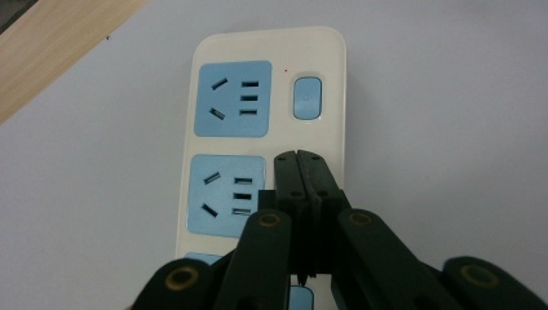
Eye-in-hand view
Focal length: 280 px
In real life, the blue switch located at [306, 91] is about 1.8 centimeters long.
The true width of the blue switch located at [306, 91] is 1.1 centimeters.
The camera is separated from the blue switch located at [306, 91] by 11.8 centimeters.
